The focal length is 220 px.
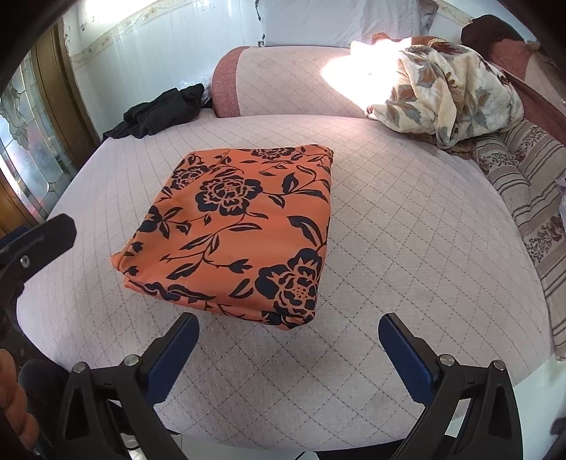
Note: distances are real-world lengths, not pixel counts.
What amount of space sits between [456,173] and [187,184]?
0.534 metres

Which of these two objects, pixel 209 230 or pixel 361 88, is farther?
pixel 361 88

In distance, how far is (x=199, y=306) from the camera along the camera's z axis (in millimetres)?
186

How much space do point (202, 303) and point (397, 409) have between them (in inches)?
8.38

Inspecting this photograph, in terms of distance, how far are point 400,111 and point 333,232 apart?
14.92 inches

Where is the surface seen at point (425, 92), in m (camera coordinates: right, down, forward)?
(0.312, -0.350, 0.318)

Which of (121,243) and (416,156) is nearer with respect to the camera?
(121,243)

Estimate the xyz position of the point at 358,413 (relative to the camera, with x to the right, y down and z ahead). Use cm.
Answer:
(6.5, 14.9, 14.8)

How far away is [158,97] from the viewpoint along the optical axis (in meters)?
0.479

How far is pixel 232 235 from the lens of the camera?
0.216m

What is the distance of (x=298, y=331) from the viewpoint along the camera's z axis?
0.199 metres

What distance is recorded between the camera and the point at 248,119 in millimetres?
522

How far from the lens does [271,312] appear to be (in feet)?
0.591

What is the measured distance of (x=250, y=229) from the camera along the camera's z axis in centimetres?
21.9

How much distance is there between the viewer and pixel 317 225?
0.714 ft

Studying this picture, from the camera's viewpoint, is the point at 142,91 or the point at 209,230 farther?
the point at 142,91

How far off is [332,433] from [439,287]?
0.666 feet

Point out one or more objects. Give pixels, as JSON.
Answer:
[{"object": "striped cushion", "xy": [530, 197]}]
